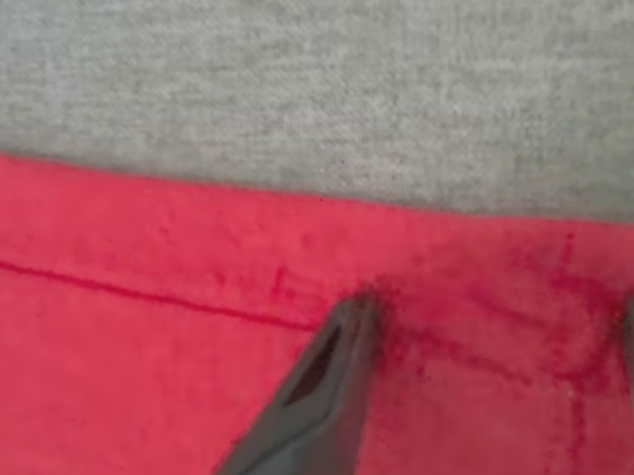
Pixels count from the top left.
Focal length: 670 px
<question>For this image, determine the depth of the point at column 211, row 377. Answer in a sentence.</question>
<answer>The depth of the point at column 211, row 377 is 11.2 centimeters.</answer>
<question>Measure the point at column 540, row 302 to the point at column 627, row 283, straight line. Answer in a sentence.</question>
<answer>Going straight from the point at column 540, row 302 to the point at column 627, row 283 covers 1.2 centimeters.</answer>
<question>how far is the point at column 30, row 78 from the point at column 377, row 103 in real life
Answer in a sentence.</question>
<answer>As the crow flies, the point at column 377, row 103 to the point at column 30, row 78 is 6.0 centimeters.</answer>
<question>What's the depth of the point at column 377, row 103 in this frame? Answer in a sentence.</question>
<answer>From where the picture was taken, the point at column 377, row 103 is about 9.8 centimeters away.</answer>
<question>How far off is the point at column 377, row 8 from the point at column 211, row 377? Answer in a sentence.</question>
<answer>The distance from the point at column 211, row 377 to the point at column 377, row 8 is 6.2 centimeters.</answer>
